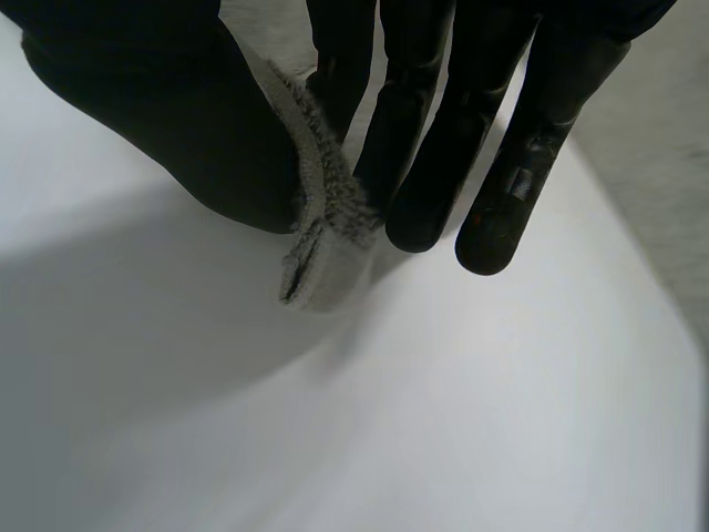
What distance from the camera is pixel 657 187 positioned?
54.8 centimetres

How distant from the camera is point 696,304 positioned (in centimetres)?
56.3

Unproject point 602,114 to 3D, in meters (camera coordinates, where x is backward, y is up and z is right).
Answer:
(-0.559, 0.191, 0.325)

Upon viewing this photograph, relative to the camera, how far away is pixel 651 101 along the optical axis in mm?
523

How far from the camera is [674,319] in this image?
525 mm

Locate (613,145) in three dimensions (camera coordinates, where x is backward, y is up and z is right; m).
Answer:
(-0.562, 0.152, 0.341)

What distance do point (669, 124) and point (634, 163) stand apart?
5.6cm

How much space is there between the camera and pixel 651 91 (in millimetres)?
521

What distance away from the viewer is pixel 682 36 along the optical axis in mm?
488

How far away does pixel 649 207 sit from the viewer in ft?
1.839

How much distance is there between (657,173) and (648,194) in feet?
0.091

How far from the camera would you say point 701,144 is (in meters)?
0.508

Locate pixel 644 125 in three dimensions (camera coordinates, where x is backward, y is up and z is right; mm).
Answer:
(-536, 170, 364)

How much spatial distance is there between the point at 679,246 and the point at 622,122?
17.5cm

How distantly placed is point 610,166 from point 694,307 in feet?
0.701

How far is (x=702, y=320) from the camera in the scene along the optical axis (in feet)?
1.850
